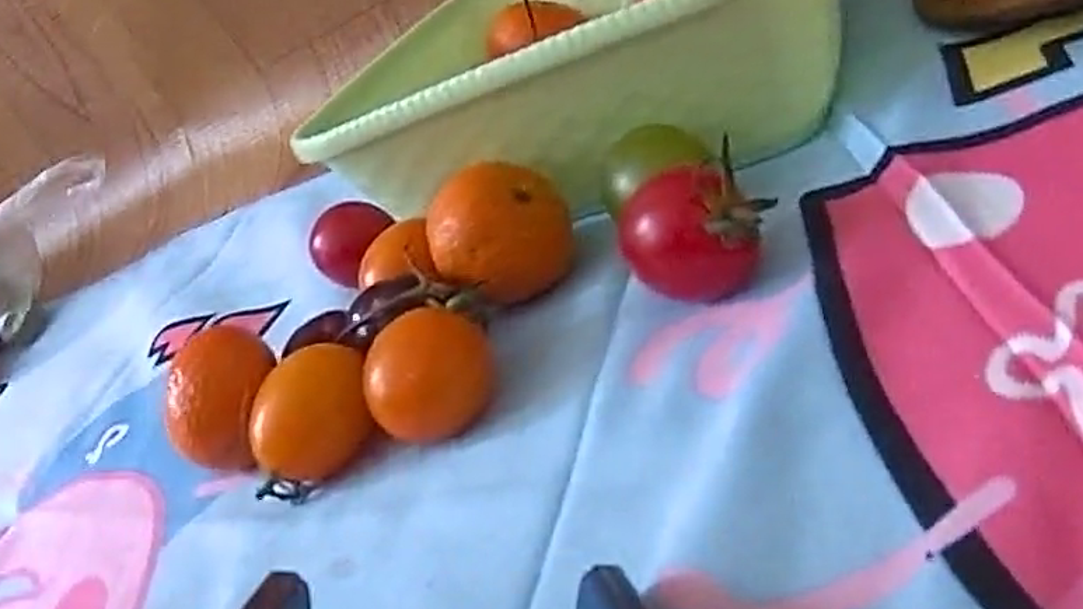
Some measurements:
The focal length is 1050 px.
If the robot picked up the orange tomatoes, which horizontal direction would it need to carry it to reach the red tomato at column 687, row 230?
right
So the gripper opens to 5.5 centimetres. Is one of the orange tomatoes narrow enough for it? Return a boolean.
True
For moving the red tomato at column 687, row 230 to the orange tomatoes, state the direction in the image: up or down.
down
